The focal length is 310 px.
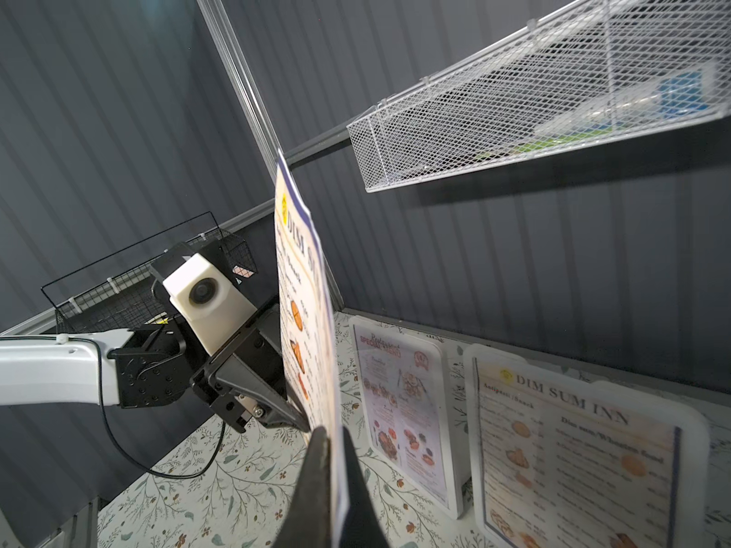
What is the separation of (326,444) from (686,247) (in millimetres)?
518

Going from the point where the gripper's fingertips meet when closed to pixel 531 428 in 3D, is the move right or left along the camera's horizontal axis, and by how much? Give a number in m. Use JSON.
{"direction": "right", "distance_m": 0.159}

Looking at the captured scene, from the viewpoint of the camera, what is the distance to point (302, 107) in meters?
0.71

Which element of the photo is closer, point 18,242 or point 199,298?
point 199,298

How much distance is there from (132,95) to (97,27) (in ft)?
0.41

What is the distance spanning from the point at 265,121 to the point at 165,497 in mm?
833

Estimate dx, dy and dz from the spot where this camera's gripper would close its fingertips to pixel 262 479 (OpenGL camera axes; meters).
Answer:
(-0.174, -0.288, -0.435)

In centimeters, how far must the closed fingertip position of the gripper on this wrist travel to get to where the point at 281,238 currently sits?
9.0

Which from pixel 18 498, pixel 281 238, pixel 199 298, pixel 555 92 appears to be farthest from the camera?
pixel 18 498

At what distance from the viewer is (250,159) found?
2.650 ft

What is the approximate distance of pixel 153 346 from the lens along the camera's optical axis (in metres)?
0.29

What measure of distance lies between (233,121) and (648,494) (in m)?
0.92

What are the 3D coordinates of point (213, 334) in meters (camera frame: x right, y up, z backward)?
(-0.121, -0.044, -0.232)

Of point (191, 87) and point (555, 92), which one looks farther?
point (191, 87)

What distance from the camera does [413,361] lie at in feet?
1.25

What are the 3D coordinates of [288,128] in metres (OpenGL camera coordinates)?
(-0.204, 0.354, -0.778)

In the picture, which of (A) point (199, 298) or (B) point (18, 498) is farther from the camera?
(B) point (18, 498)

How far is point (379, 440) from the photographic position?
1.606 ft

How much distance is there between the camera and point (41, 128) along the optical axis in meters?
0.52

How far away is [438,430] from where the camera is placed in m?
0.38

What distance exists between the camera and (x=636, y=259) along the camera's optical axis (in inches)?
17.78

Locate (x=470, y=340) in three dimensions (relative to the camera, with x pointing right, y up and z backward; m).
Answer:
(0.215, -0.129, -0.673)

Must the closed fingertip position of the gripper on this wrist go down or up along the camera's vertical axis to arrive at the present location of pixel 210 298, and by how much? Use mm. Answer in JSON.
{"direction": "up", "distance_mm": 33}

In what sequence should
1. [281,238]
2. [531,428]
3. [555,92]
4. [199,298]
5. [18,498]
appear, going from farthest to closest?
1. [18,498]
2. [555,92]
3. [531,428]
4. [199,298]
5. [281,238]

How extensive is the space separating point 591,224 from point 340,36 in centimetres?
50.8

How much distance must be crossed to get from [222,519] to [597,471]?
526 millimetres

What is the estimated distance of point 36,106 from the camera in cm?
51.9
